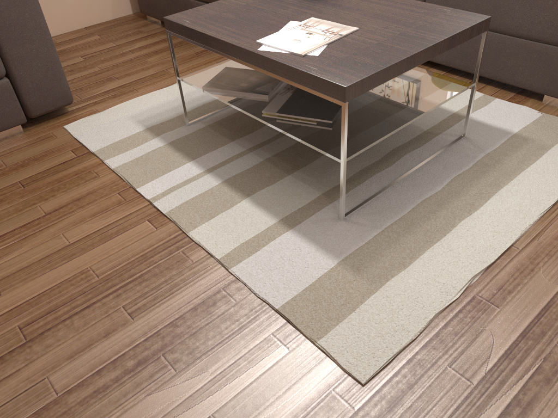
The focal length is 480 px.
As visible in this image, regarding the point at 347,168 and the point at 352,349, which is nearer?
the point at 352,349

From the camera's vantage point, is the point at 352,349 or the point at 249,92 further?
the point at 249,92

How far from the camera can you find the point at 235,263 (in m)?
1.72

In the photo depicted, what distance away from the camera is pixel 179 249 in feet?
5.91

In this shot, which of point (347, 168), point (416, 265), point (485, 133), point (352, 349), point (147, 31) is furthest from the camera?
point (147, 31)

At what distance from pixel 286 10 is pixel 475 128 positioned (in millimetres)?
1054

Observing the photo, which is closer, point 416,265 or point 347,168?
point 416,265

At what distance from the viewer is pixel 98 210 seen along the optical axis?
202 centimetres

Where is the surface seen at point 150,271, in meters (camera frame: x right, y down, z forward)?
(-0.46, 0.22, 1.72)

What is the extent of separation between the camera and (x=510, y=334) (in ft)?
4.68

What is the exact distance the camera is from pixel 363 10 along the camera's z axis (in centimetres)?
208

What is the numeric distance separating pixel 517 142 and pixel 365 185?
0.78 m

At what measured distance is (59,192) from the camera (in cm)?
214

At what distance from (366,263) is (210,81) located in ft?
3.83

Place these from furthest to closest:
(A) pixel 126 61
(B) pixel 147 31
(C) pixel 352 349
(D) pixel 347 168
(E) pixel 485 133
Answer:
(B) pixel 147 31
(A) pixel 126 61
(E) pixel 485 133
(D) pixel 347 168
(C) pixel 352 349

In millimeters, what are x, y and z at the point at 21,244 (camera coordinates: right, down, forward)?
(-1002, 139, 1880)

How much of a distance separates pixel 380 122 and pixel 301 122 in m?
0.31

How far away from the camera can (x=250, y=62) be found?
1.83m

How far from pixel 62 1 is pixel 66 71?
91 centimetres

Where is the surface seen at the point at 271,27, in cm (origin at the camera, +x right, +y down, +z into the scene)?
(-3, -75, 199)

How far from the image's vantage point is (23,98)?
2512 millimetres

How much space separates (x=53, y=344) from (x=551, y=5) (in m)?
2.49

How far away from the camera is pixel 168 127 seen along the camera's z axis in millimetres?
2519
